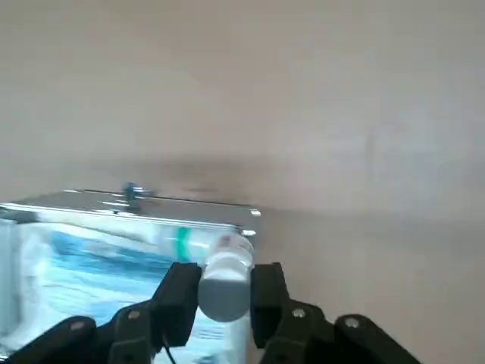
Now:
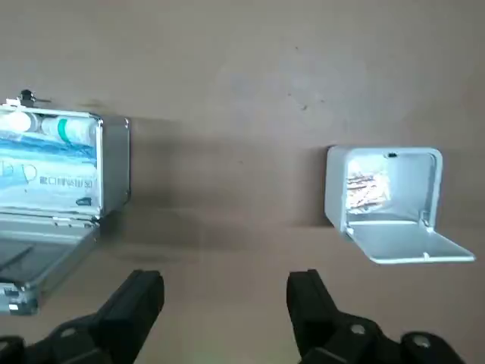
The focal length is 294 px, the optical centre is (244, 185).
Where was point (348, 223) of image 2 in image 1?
out of view
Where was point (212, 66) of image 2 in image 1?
[383, 134]
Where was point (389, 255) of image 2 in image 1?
out of view
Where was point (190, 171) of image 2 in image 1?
[342, 284]
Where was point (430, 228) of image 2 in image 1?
out of view
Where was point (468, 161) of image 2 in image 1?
out of view
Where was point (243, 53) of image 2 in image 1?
[431, 115]
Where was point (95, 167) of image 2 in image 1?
hidden
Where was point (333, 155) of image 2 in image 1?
out of view
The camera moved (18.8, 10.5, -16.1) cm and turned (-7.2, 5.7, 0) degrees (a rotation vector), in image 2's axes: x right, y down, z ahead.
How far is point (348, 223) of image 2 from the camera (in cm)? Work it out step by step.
In image 1: out of view, so can't triangulate
Estimated depth ≈ 48.3 cm
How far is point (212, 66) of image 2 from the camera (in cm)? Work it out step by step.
In image 1: (383, 134)
Lens distortion: small
Corrected for the turn = (383, 134) rotated by (7.2, -5.7, 0) degrees = (352, 98)
Disparity in x = 352 - 212 = 140 px
Pixels from centre = 352 - 244 = 108 px
Depth = (focal length · move right - pixels from centre · move ahead) / disparity = (294 · 18.8 - 108 · (-16.1)) / 140 = (5527.2 - (-1738.8)) / 140 = 7266 / 140 = 51.9 cm
